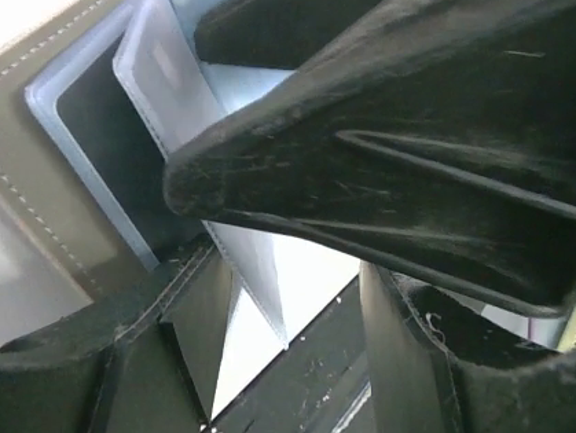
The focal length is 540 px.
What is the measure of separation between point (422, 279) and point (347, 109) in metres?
0.037

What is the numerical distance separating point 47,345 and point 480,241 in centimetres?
7.8

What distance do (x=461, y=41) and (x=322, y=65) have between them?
0.082ft

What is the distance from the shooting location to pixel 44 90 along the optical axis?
0.418ft

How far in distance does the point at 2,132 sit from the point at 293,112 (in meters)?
0.076

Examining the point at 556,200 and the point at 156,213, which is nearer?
the point at 556,200

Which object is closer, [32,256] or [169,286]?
[169,286]

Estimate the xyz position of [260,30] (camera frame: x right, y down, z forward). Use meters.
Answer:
(-0.008, -0.053, 0.151)

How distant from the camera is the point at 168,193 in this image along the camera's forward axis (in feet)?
0.351

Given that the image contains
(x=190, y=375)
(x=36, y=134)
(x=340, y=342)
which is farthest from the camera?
(x=340, y=342)

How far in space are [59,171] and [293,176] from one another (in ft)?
0.232

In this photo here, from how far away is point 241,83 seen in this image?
0.559 feet

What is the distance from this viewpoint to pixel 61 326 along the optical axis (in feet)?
0.269

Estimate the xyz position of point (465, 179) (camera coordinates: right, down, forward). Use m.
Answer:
(0.032, -0.007, 0.095)

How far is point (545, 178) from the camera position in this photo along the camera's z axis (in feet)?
0.306

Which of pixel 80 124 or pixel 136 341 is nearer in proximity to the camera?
pixel 136 341

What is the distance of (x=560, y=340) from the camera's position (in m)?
0.751

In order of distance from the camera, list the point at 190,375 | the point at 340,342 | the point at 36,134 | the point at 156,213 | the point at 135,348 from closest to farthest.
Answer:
1. the point at 135,348
2. the point at 190,375
3. the point at 36,134
4. the point at 156,213
5. the point at 340,342

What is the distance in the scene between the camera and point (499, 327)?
0.272 feet

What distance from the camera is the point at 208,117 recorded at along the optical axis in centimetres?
15.7

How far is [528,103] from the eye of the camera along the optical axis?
8.6cm

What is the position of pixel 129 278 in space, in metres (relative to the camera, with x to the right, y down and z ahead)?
(-0.046, 0.018, 0.160)

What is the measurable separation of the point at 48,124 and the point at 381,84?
85 millimetres
